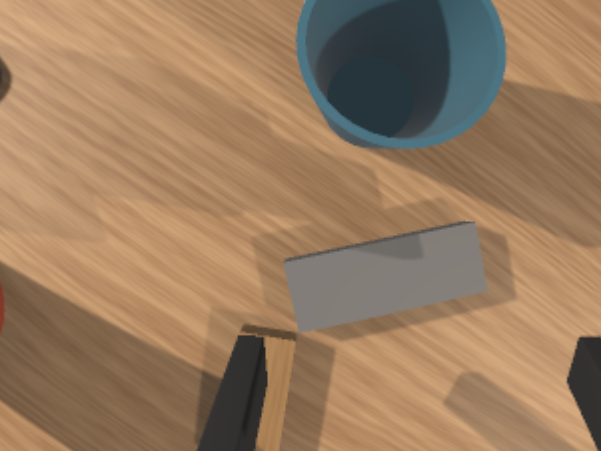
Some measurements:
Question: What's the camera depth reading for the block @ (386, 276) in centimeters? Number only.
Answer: 25.0

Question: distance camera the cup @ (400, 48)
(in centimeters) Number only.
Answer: 24.3

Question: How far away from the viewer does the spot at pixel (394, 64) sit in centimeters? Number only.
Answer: 26.1

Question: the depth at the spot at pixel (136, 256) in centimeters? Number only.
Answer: 27.0

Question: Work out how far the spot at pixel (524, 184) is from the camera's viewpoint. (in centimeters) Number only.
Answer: 26.7

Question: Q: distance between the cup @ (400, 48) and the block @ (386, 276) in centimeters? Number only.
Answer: 10.3

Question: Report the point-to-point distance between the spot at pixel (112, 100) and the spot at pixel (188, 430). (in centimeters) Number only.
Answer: 17.0

